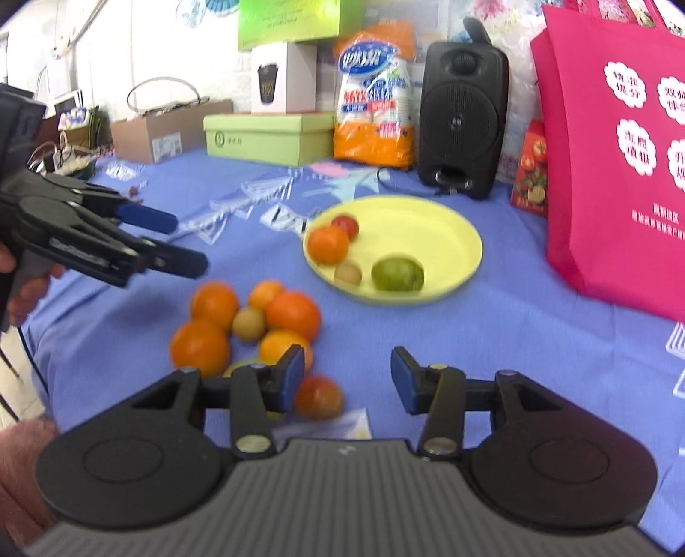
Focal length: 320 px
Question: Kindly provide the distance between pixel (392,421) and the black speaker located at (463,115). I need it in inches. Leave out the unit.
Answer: 15.3

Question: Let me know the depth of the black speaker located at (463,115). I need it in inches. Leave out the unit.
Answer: 14.7

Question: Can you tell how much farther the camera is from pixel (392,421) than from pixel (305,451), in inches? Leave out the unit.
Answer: 4.8

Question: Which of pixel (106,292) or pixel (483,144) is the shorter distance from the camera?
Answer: pixel (106,292)

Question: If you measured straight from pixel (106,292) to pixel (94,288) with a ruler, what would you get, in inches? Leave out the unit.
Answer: 0.9

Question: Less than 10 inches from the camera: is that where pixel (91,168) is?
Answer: No.

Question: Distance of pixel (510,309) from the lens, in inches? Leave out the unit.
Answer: 10.1

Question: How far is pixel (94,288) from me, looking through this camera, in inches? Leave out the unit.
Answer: 10.7

